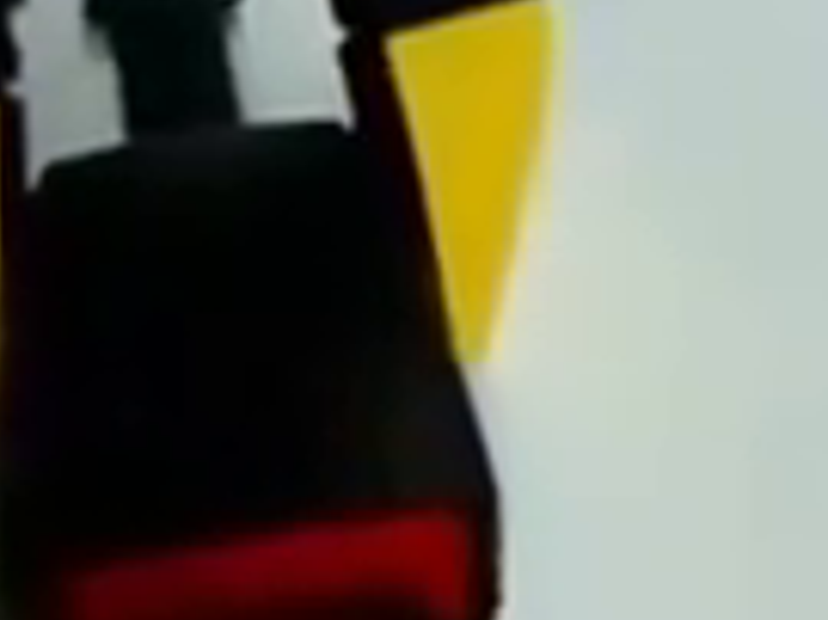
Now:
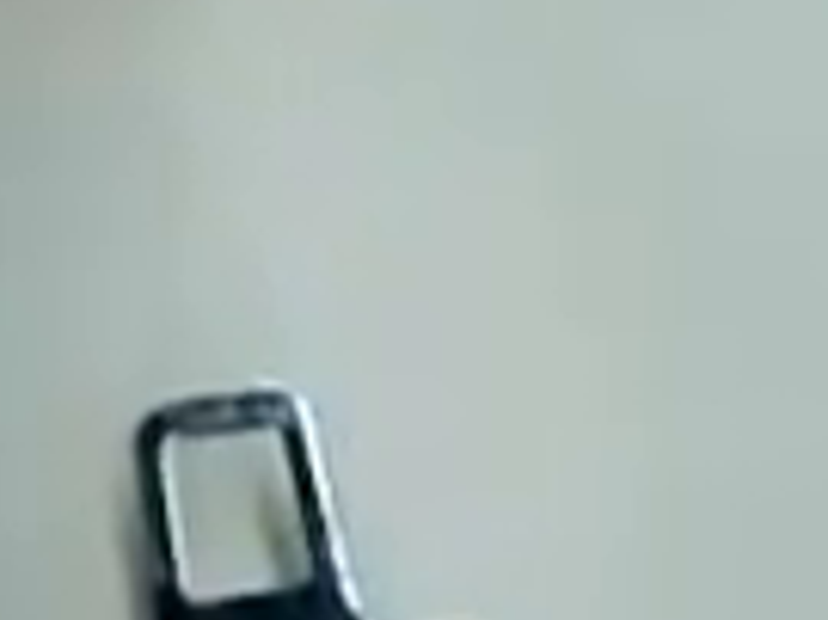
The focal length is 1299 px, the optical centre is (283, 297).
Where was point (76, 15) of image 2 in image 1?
out of view
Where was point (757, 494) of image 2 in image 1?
out of view
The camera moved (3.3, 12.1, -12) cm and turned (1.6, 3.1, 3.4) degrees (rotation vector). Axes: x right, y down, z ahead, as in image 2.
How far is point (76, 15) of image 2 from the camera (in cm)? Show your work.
Same point in image 1: out of view, so can't triangulate
Depth ≈ 24.2 cm
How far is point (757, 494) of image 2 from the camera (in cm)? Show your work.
Same point in image 1: out of view, so can't triangulate
Depth ≈ 15.8 cm
